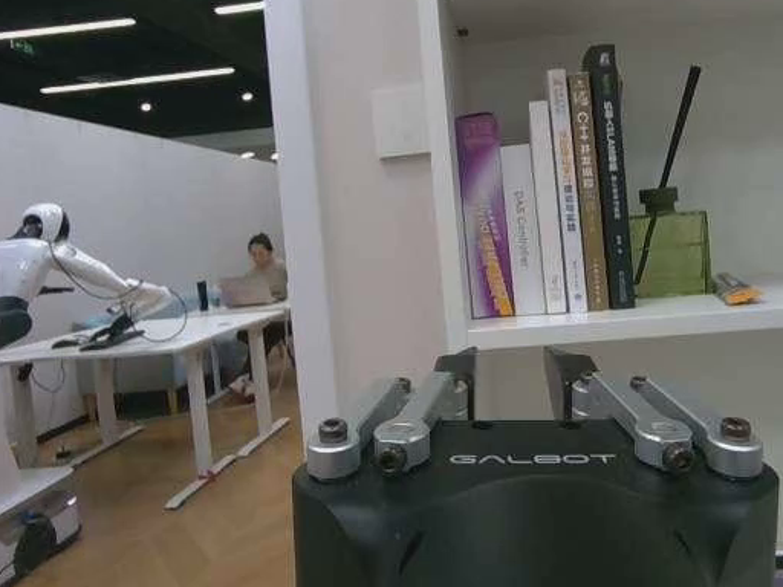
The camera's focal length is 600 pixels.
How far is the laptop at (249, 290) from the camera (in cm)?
451.2
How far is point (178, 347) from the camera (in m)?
2.790
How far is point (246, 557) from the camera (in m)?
2.230
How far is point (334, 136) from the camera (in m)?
0.803
